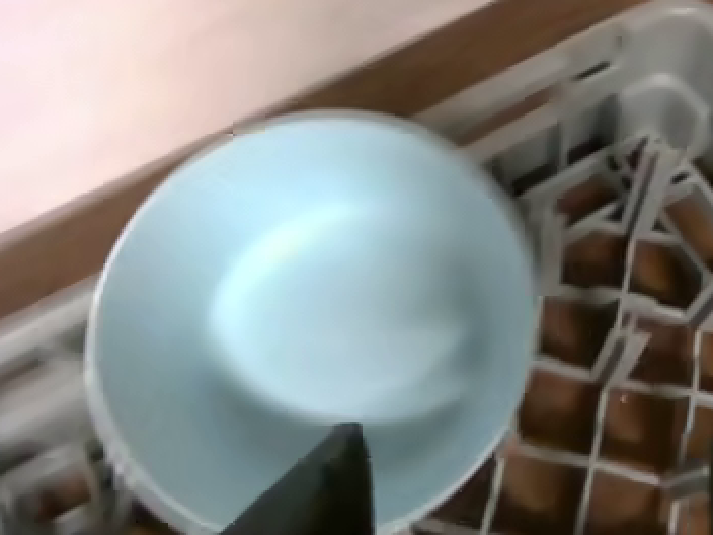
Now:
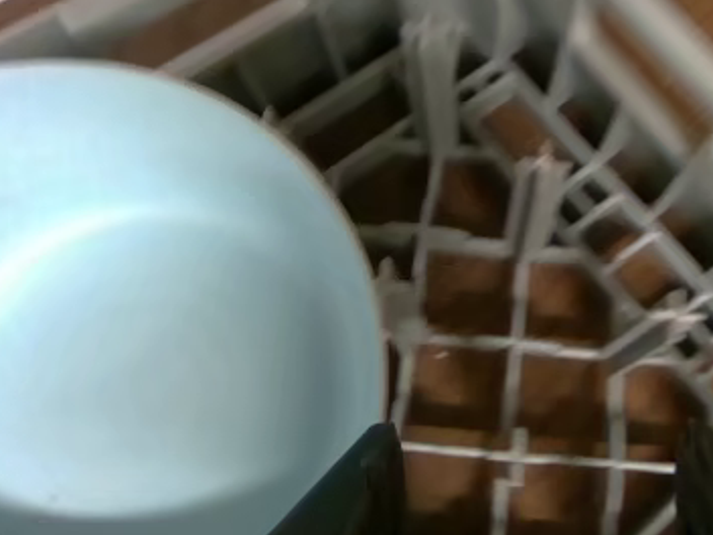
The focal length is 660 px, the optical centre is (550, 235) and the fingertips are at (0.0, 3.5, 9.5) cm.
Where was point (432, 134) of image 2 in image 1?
[633, 220]
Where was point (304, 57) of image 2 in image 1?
[545, 151]
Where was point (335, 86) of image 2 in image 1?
[557, 173]
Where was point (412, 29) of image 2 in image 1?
[625, 136]
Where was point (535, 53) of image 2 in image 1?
out of view
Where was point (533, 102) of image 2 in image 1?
[712, 201]
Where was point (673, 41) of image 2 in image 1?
out of view
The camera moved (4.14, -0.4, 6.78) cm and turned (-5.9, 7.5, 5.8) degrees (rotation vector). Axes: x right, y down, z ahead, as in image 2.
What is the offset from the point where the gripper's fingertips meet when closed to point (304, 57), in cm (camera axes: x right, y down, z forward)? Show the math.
In image 1: (545, 151)
Lens distortion: small
Without the rotation = (545, 151) rotated by (5.9, -7.5, -5.8) degrees = (445, 85)
Parallax in x = 445 - 304 = 141 px
Pixels from centre = 445 - 550 = -105 px
Depth = (focal length * move right - pixels from centre * move ahead) / parallax = (660 * 4.14 - (-105) * 6.78) / 141 = (2732.4 - (-711.9)) / 141 = 3444.3 / 141 = 24.4 cm
Right of the camera = (x - centre x) * depth / focal length = (304 - 550) * 24.4 / 660 = -9.1 cm
Down from the camera = (y - centre y) * depth / focal length = (57 - 235) * 24.4 / 660 = -6.6 cm
From the fingertips = (right, down, depth) - fingertips = (-9.1, -6.6, 24.4) - (0.0, 3.5, 9.5) = (-9.1, -10.1, 14.9) cm
Between the fingers? no
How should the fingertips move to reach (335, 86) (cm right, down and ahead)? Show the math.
In image 1: (557, 173)
Lens distortion: small
Without the rotation = (557, 173) rotated by (5.9, -7.5, -5.8) degrees = (460, 107)
Parallax in x = 460 - 335 = 125 px
Pixels from centre = 460 - 550 = -90 px
Depth = (focal length * move right - pixels from centre * move ahead) / parallax = (660 * 4.14 - (-90) * 6.78) / 125 = (2732.4 - (-610.2)) / 125 = 3342.6 / 125 = 26.7 cm
Right of the camera = (x - centre x) * depth / focal length = (335 - 550) * 26.7 / 660 = -8.7 cm
Down from the camera = (y - centre y) * depth / focal length = (86 - 235) * 26.7 / 660 = -6.0 cm
From the fingertips = (right, down, depth) - fingertips = (-8.7, -6.0, 26.7) - (0.0, 3.5, 9.5) = (-8.7, -9.5, 17.2) cm
Between the fingers? no
